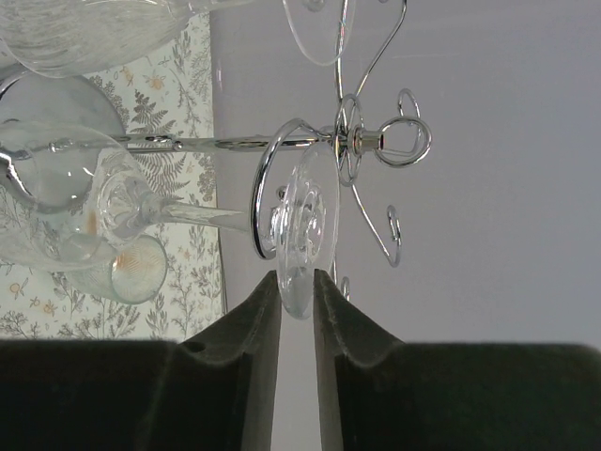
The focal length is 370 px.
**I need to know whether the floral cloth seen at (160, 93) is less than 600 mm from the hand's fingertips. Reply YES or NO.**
YES.

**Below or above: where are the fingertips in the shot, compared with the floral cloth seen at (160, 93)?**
Below.

